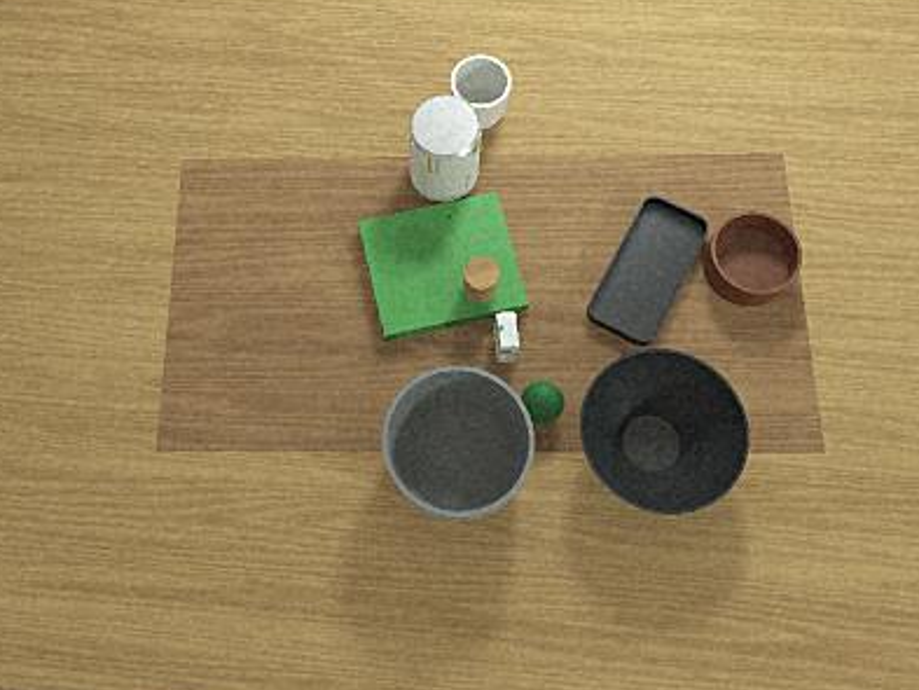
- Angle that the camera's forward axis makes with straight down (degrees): 17°
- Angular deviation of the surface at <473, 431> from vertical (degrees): 90°
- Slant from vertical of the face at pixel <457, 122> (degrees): 90°
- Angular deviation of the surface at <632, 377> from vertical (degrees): 35°
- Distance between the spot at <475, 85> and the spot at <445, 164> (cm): 16.7 cm
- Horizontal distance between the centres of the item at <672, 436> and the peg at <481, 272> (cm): 22.9 cm
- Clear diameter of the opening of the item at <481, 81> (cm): 5.7 cm
